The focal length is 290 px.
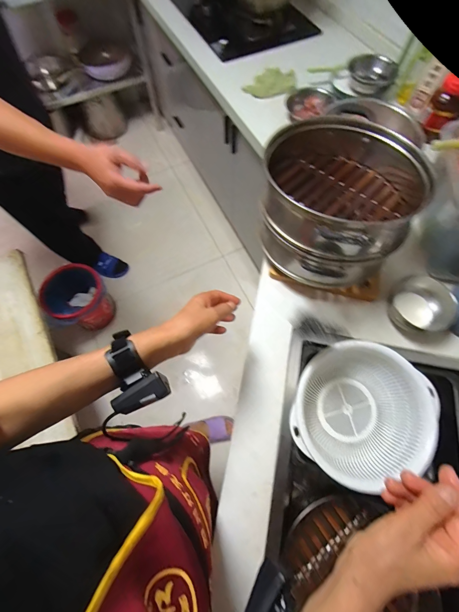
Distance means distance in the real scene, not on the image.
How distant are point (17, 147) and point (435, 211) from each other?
2.986 feet

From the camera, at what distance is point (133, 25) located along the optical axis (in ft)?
4.995

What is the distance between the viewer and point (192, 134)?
6.048 ft

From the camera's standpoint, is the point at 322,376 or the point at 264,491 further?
the point at 322,376

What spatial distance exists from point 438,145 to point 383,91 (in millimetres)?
475

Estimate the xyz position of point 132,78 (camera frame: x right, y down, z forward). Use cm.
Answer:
(-57.4, -133.9, 170.9)

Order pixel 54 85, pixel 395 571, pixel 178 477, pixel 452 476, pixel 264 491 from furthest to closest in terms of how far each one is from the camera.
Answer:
pixel 54 85
pixel 264 491
pixel 178 477
pixel 452 476
pixel 395 571

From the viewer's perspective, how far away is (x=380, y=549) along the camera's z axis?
260mm

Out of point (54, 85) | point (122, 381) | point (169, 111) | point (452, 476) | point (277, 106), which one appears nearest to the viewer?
point (452, 476)

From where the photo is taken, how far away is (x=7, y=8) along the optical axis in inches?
49.16

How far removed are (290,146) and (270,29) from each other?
749 millimetres

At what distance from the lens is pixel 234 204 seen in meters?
1.471

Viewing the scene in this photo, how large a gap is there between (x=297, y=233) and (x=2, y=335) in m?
0.941

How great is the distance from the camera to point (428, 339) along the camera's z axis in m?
0.635

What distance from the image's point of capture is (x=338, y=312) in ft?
2.175

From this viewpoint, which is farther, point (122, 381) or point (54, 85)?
point (54, 85)

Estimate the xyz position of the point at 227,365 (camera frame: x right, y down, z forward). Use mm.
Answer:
(-12, 315, 1541)

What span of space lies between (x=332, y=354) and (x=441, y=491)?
321mm

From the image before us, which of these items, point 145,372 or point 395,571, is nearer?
point 395,571

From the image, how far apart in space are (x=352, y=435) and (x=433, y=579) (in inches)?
15.25

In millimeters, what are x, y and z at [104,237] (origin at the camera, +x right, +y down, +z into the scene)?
(-766, -424, 1784)

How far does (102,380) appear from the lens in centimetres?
36.2

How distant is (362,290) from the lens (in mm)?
659
